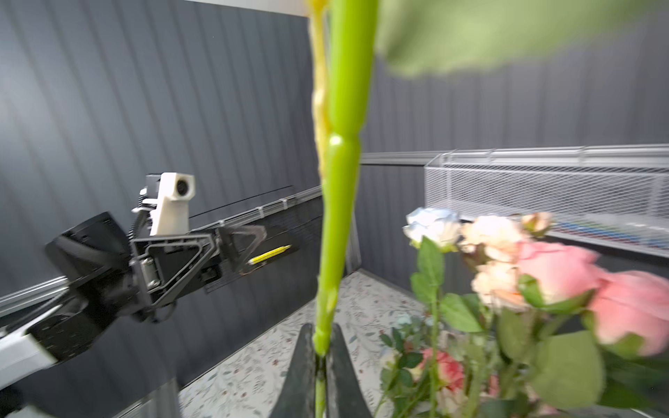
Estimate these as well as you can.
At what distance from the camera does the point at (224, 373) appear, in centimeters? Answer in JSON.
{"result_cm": 69}
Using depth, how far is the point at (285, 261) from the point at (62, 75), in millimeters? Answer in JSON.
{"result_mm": 731}
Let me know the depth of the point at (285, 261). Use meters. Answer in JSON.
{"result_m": 0.90}
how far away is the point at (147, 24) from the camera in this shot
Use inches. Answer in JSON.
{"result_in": 23}
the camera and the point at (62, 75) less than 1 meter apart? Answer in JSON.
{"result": true}
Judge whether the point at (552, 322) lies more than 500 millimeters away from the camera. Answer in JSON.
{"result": false}
